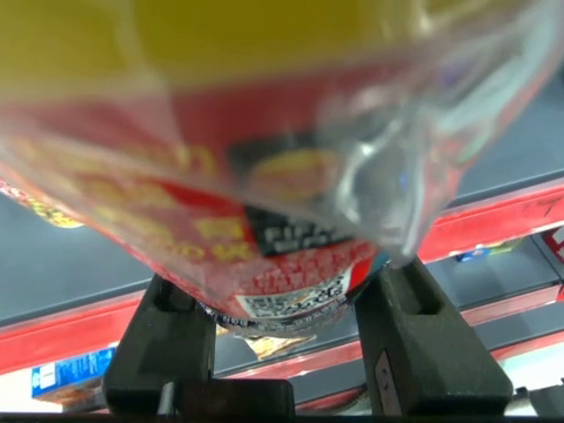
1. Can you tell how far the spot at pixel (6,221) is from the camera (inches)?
Estimated at 12.3in.
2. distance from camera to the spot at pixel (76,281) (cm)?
Close to 28.5cm.
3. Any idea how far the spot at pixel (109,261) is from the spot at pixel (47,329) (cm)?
Around 6.7cm, point to point.
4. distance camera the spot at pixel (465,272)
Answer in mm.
674mm.
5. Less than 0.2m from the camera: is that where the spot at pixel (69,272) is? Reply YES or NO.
NO
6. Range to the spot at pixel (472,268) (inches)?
26.7in.
